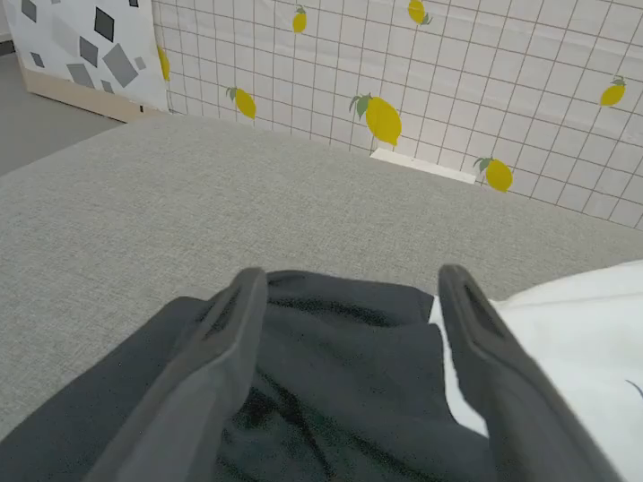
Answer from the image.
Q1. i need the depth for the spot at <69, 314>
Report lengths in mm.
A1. ~230 mm

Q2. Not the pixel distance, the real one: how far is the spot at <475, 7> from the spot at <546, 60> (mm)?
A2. ~141 mm

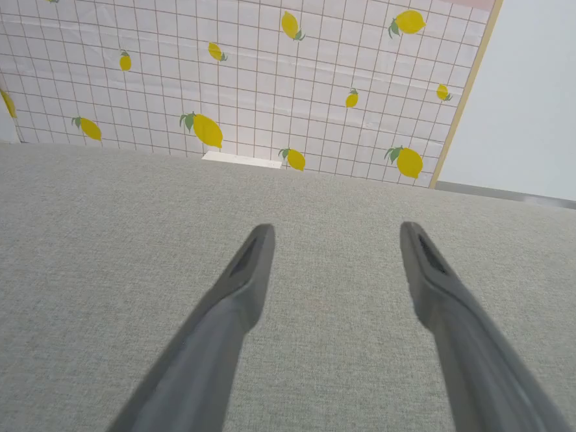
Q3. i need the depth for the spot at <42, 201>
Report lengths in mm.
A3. ~314 mm

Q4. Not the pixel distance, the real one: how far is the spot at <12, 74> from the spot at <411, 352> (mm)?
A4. ~1100 mm

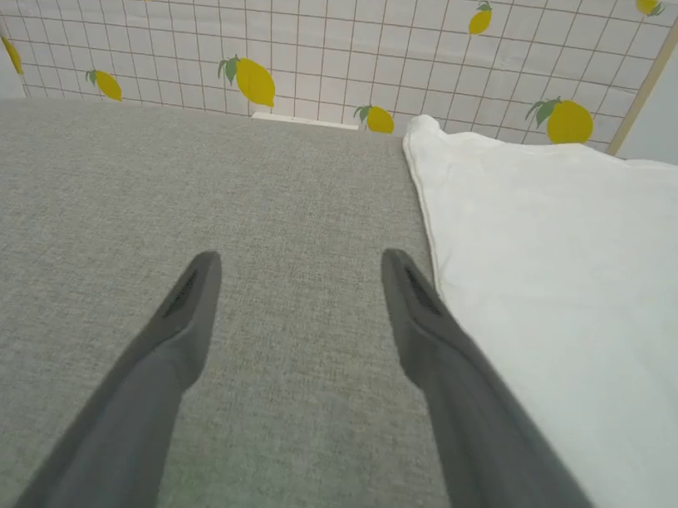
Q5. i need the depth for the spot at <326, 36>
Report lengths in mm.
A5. ~665 mm

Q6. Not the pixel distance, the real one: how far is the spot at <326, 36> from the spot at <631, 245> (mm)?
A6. ~596 mm

